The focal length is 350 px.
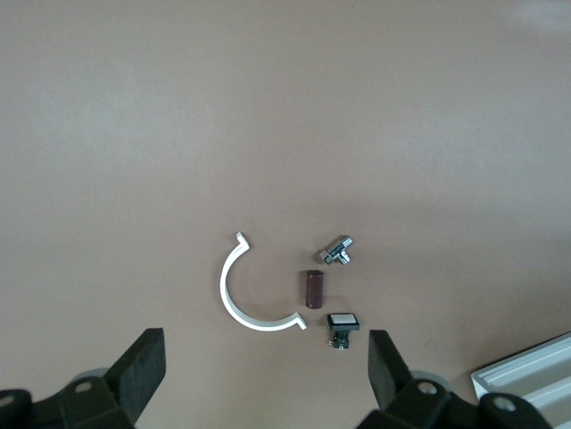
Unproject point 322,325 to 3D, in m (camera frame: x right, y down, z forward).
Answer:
(0.061, 0.193, 0.621)

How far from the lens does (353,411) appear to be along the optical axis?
0.656 metres

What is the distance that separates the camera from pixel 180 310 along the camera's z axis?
1.929 ft

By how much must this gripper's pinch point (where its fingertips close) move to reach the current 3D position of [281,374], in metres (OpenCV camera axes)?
(-0.002, 0.223, 0.463)

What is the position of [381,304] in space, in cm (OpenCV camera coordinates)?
(16.9, 15.6, 62.6)

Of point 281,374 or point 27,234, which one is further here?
point 281,374

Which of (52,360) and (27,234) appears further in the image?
(52,360)

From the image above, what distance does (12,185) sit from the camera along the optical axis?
528mm

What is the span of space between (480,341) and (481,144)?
0.375 metres

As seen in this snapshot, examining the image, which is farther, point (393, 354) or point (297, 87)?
point (297, 87)

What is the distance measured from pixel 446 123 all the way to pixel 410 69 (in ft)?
0.361

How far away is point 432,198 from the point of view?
60.5 centimetres

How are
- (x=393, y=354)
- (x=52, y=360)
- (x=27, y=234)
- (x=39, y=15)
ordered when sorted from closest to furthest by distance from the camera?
(x=393, y=354) → (x=39, y=15) → (x=27, y=234) → (x=52, y=360)

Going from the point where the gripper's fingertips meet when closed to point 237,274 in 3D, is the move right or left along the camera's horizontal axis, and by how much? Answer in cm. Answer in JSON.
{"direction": "left", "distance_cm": 7.6}

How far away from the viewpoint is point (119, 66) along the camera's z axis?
1.696 feet

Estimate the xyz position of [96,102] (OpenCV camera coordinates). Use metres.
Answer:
(-0.291, -0.176, 0.522)

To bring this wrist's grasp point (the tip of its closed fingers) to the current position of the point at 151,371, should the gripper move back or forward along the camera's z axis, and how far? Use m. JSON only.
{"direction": "back", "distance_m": 0.028}

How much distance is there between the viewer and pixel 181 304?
586mm

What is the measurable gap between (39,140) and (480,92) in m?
0.715

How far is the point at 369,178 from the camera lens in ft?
1.925

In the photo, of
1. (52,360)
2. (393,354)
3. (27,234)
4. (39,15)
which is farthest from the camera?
(52,360)

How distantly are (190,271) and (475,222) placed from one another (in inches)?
20.13

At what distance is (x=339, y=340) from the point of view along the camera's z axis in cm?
60.9

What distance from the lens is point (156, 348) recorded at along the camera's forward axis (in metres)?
0.143

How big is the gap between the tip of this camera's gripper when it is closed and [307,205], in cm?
42.9

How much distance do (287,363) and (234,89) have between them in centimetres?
47.8

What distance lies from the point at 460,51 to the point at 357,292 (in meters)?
0.443
